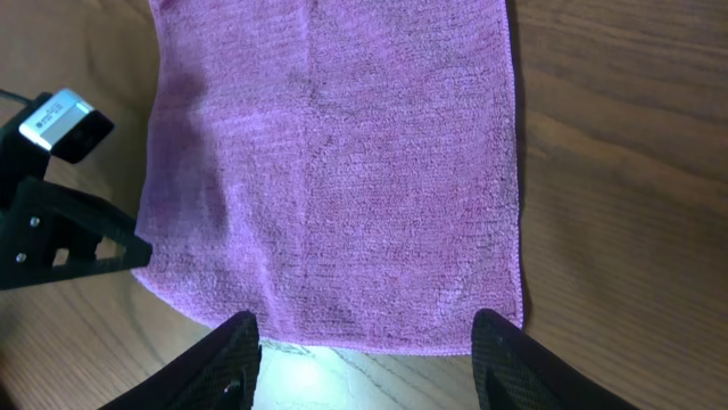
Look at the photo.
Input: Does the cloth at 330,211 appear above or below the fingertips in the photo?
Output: Above
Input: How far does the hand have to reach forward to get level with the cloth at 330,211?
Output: Roughly 0.162m
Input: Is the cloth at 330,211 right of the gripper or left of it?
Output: Left
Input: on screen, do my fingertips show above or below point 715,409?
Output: Above
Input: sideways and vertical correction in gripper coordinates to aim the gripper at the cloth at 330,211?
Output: Left: 0.022m / down: 0.042m
